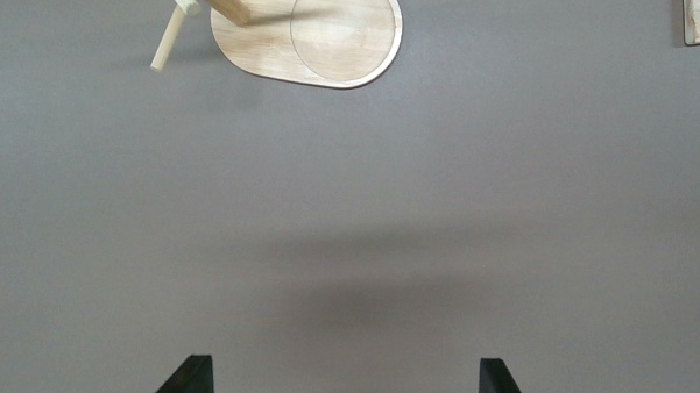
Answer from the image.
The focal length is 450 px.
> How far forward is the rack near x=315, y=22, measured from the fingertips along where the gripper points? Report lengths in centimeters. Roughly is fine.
37 cm ahead.
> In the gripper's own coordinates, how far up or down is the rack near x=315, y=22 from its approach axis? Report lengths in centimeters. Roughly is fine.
The gripper should go 23 cm up.
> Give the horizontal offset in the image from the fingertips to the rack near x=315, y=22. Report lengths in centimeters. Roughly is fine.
6 cm left, approximately.
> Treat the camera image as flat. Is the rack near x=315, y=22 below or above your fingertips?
In the camera image, the rack near x=315, y=22 is above the fingertips.
